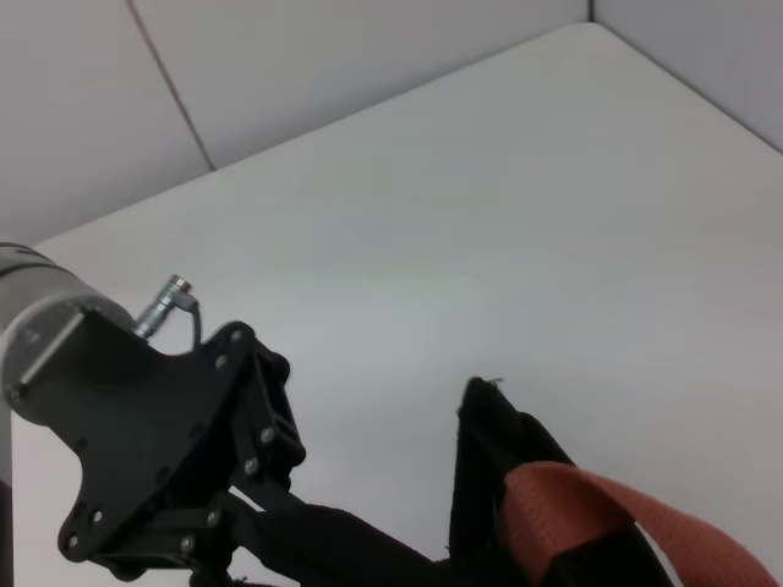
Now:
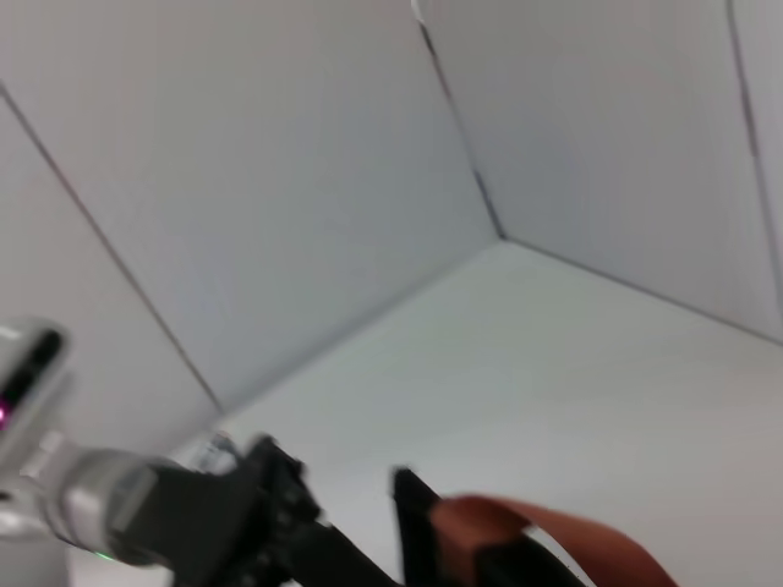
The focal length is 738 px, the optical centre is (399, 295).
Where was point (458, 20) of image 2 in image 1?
out of view
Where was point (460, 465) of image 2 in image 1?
[480, 312]
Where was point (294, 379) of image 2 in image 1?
[300, 147]
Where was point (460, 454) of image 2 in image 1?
[483, 298]
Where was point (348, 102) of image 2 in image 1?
out of view
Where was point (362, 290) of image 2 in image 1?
[401, 51]
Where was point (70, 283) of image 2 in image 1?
out of view
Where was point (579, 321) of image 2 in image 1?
[664, 158]
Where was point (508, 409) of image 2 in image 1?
[551, 254]
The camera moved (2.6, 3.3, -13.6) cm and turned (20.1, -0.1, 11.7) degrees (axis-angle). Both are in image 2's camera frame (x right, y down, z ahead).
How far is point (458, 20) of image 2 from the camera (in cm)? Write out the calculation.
Match in image 1: out of view, so can't triangulate
Depth by eye: about 73.6 cm
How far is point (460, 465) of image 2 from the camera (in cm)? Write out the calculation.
Match in image 1: (480, 312)
Lens distortion: small
Corrected for the turn = (480, 312) rotated by (-20.1, 0.1, -11.7) degrees = (517, 564)
Parallax in y = 564 - 465 = 99 px
Pixels from centre = 564 - 295 = 269 px
Depth = (focal length * move down - pixels from centre * move ahead) / parallax = (738 * 3.3 - 269 * (-13.6)) / 99 = (2435.4 - (-3658.4)) / 99 = 6093.8 / 99 = 61.6 cm
